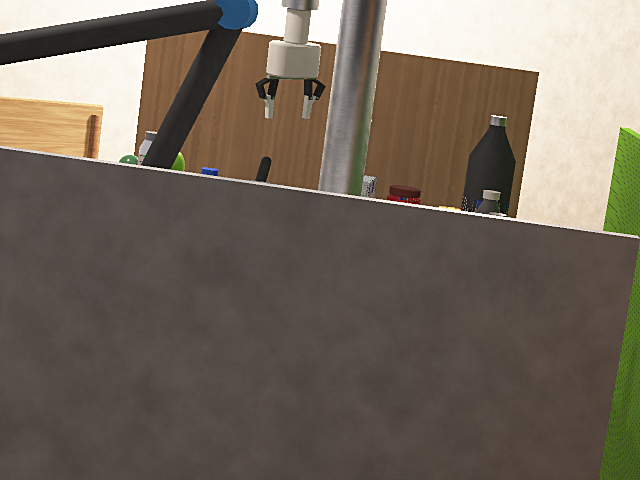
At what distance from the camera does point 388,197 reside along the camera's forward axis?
2.768 meters

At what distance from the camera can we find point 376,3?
7.084 ft

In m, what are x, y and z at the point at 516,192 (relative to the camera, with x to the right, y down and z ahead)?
(0.422, -0.102, 3.135)

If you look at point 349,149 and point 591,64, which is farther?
point 591,64

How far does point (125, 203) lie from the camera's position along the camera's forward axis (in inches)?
63.62

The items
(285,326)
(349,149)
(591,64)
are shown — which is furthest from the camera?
(591,64)

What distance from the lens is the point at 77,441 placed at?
1664 millimetres

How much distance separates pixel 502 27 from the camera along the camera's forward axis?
5897 mm

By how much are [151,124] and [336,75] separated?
1.053 m

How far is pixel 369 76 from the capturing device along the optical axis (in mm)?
2178

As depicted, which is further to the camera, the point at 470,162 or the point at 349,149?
the point at 470,162

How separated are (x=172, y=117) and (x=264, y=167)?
0.680 meters

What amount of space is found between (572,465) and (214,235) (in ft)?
1.556

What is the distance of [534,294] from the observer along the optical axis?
160.2 cm

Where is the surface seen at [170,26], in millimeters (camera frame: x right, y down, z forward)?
(-227, -324, 2217)

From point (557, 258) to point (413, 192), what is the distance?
3.824 feet

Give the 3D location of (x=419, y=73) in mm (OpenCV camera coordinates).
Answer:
(212, -354, 3108)

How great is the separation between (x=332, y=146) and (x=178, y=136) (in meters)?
0.261

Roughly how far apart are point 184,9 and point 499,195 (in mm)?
709

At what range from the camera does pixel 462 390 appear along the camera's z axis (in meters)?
1.625

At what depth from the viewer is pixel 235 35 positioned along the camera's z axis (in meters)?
2.260

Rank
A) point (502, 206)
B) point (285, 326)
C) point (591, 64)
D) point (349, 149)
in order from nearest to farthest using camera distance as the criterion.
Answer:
point (285, 326), point (349, 149), point (502, 206), point (591, 64)
